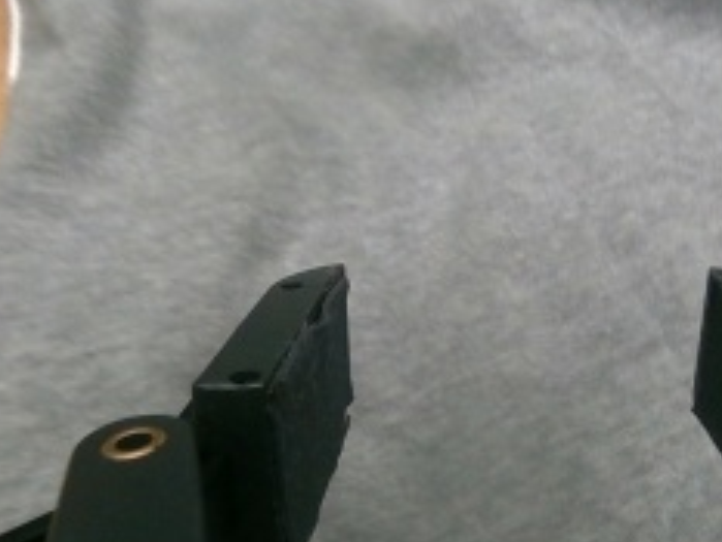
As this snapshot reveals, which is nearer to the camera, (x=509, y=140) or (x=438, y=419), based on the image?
(x=438, y=419)

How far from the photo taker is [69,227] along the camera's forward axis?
13.7 centimetres

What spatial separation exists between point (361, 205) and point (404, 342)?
0.121 feet

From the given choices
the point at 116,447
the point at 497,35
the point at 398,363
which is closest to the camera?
the point at 116,447

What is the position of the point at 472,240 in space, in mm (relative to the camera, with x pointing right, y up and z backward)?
(25, 7, -149)

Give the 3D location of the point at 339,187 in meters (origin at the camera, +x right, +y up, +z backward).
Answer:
(-0.004, 0.020, -0.159)

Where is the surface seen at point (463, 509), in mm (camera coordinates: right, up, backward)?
(18, -42, -117)

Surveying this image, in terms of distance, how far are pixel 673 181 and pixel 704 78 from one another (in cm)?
4.1

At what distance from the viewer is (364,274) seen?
0.146 m

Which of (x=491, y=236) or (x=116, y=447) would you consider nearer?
(x=116, y=447)

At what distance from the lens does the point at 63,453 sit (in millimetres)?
118

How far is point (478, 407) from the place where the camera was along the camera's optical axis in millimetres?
128

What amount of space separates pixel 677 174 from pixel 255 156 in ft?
0.330

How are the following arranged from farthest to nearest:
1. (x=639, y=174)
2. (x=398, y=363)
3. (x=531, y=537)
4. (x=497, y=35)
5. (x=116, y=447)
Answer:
(x=497, y=35)
(x=639, y=174)
(x=398, y=363)
(x=531, y=537)
(x=116, y=447)

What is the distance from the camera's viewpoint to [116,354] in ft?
0.409

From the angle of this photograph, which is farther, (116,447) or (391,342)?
(391,342)

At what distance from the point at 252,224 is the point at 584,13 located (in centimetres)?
11.5

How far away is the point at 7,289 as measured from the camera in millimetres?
129

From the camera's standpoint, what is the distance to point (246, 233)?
0.146m

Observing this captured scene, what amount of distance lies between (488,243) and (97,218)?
8.0 centimetres

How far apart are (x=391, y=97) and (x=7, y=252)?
0.300 ft

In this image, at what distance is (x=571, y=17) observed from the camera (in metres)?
0.187

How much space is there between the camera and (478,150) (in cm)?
16.3
